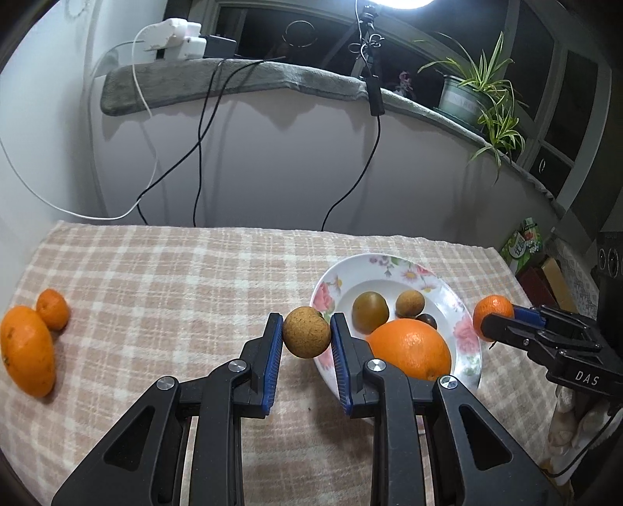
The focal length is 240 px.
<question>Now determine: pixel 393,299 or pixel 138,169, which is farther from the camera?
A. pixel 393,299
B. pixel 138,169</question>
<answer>B</answer>
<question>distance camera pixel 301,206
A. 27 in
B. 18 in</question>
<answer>B</answer>
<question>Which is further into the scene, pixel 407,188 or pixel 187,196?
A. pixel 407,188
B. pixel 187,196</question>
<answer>A</answer>
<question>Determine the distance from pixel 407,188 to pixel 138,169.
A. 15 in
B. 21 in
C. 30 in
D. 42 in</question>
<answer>B</answer>
